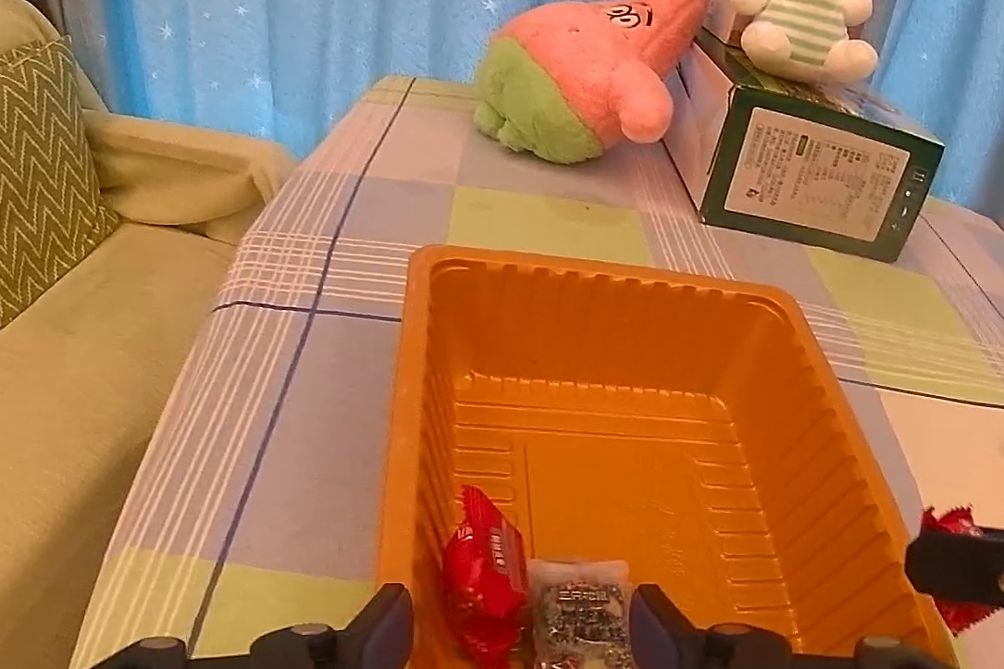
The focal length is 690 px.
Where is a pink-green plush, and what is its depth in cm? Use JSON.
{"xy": [588, 79], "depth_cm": 51.0}
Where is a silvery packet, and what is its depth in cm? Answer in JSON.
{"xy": [588, 661], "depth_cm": 24.9}
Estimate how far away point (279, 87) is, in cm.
100.9
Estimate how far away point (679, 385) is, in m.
0.390
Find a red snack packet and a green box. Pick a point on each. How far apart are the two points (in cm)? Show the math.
Red snack packet: pixel (485, 575), depth ≈ 23.2 cm
Green box: pixel (810, 182), depth ≈ 51.1 cm
Gap in the image plane ≈ 35.5 cm
Depth gap = 51.1 - 23.2 = 27.9 cm
Straight-line distance = √(gap in the image plane² + depth gap²) = √(35.5² + 27.9²) = 45.2 cm
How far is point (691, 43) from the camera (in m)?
0.565
